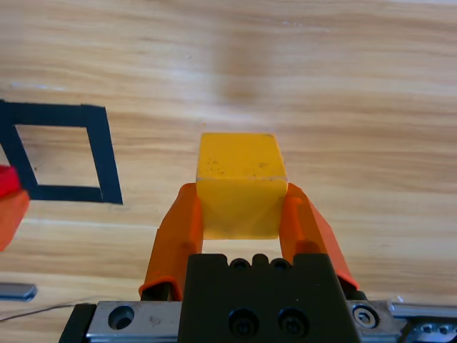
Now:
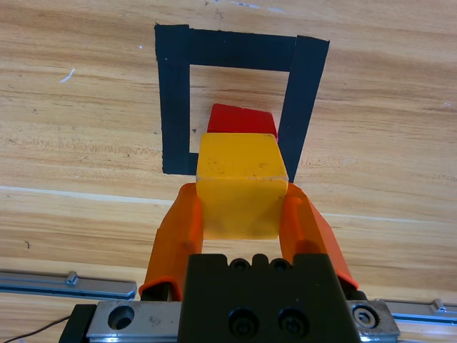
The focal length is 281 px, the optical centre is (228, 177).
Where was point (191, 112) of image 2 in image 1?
[28, 156]
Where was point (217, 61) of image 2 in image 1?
[33, 122]
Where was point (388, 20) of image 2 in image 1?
[139, 92]
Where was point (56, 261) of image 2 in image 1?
out of view
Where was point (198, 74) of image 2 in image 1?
[23, 131]
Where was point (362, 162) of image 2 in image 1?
[168, 188]
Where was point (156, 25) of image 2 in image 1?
out of view
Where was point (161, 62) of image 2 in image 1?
out of view
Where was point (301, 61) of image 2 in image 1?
[91, 120]
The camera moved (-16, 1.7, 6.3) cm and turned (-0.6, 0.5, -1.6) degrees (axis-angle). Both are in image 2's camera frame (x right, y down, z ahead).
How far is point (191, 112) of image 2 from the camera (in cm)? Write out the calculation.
In image 1: (28, 156)
Lens distortion: small
Without the rotation = (28, 156) rotated by (0.6, -0.5, 1.6) degrees = (25, 147)
Disparity in x = 25 - 191 = -166 px
Pixels from centre = 25 - 228 = -203 px
Depth = (focal length × move right - pixels from centre × move ahead) / disparity = (281 × (-16) - (-203) × 6.3) / (-166) = (-4496 - (-1278.9)) / (-166) = -3217.1 / (-166) = 19.4 cm
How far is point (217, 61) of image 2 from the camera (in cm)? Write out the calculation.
In image 1: (33, 122)
Lens distortion: small
Without the rotation = (33, 122) rotated by (0.6, -0.5, 1.6) degrees = (31, 113)
Disparity in x = 31 - 217 = -186 px
Pixels from centre = 31 - 228 = -197 px
Depth = (focal length × move right - pixels from centre × move ahead) / disparity = (281 × (-16) - (-197) × 6.3) / (-186) = (-4496 - (-1241.1)) / (-186) = -3254.9 / (-186) = 17.5 cm
